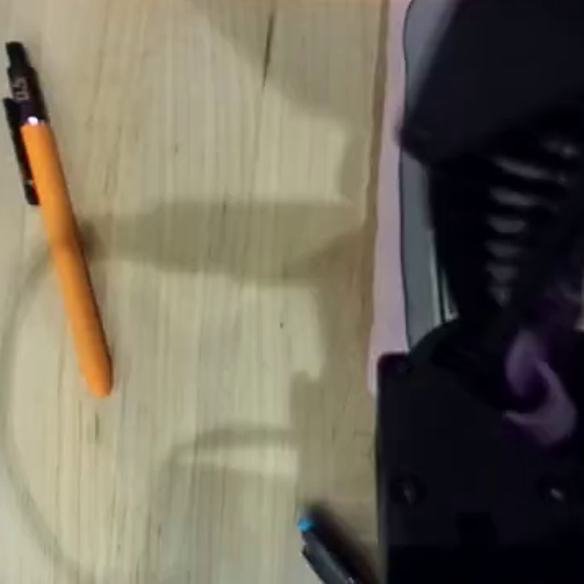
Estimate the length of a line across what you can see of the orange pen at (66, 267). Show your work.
True size ≈ 14.6 cm
Endpoints: (7, 43), (100, 395)
Apparent size = sqrt((100 - 7)^2 + (395 - 43)^2) = 364 px
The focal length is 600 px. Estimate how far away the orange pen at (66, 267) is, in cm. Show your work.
Distance from the camera = focal length * true size / apparent size = 600 * 14.6 / 364 = 24.1 cm
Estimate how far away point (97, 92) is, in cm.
24.8
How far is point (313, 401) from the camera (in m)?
0.256
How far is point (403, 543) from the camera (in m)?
0.113
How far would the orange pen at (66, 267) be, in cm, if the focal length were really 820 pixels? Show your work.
Distance from the camera = focal length * true size / apparent size = 820 * 14.6 / 364 = 32.9 cm
